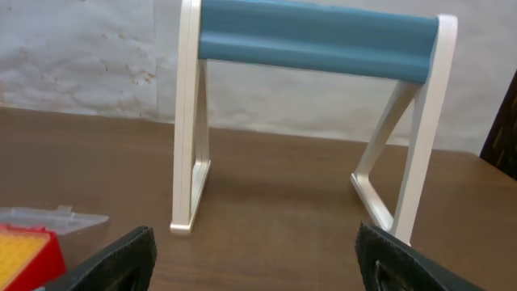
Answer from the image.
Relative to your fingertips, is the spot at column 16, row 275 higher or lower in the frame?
Lower.
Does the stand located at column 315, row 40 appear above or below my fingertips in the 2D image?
Above.
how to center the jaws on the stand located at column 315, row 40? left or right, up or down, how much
Right 2.4 in, then up 1.5 in.
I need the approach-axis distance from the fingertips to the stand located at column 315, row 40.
9.5 in.
